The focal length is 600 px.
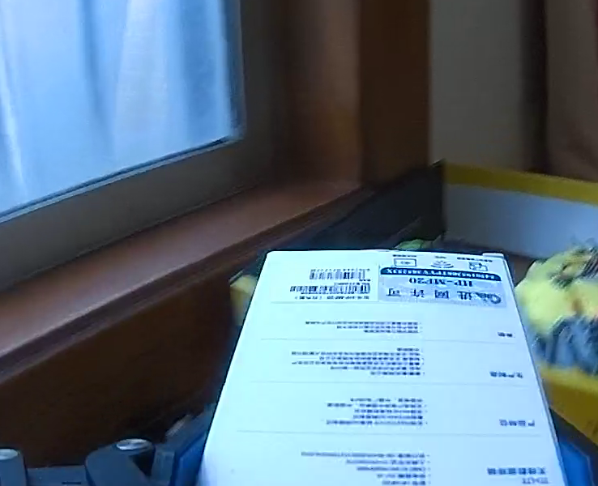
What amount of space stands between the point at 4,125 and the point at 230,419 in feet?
1.24

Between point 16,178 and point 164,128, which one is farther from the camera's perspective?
point 164,128

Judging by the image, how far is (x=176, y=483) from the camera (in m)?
0.10

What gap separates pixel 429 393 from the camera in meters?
0.12

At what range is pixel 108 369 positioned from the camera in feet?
1.20

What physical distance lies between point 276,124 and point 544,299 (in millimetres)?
320

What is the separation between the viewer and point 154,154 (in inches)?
20.07

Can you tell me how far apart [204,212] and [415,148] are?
0.22m

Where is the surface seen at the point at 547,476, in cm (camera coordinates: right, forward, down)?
(4.3, 9.5, 4.2)

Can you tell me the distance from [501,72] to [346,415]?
2.453 ft

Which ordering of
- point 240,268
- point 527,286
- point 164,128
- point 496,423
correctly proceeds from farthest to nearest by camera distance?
point 164,128 > point 240,268 > point 527,286 > point 496,423

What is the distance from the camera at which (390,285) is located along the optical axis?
5.98 inches

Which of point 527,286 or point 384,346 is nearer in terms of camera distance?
point 384,346

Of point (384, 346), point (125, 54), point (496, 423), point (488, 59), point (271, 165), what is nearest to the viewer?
point (496, 423)

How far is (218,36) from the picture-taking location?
20.72 inches

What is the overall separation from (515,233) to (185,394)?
1.223ft

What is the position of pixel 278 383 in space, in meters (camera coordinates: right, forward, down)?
(-0.005, 0.125, 0.029)

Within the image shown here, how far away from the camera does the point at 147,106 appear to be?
0.50 metres

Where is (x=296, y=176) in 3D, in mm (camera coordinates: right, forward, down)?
(-3, 593, -66)

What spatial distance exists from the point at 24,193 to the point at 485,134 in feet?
1.91

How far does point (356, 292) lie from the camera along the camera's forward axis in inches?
5.90

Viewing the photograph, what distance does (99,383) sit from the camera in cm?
36.1

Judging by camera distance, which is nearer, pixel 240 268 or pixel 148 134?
pixel 240 268
